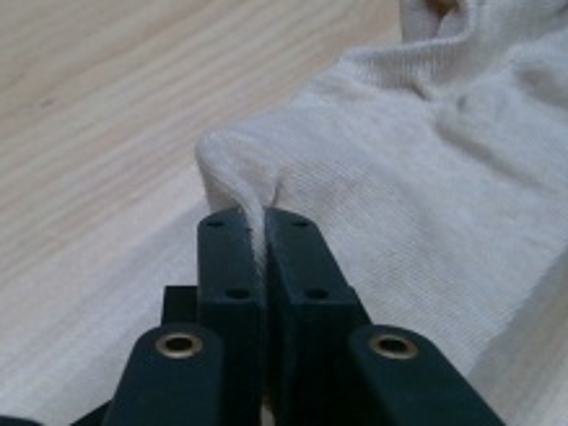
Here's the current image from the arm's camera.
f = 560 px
more remote of point (19, 40) and point (475, 183) - point (19, 40)
more remote of point (188, 268) and point (421, 201) - point (188, 268)
more remote of point (455, 320) and point (79, 3) - point (79, 3)
point (403, 287) range from camera - 11 centimeters
direct distance point (455, 320)–point (403, 287) - 1 centimeter
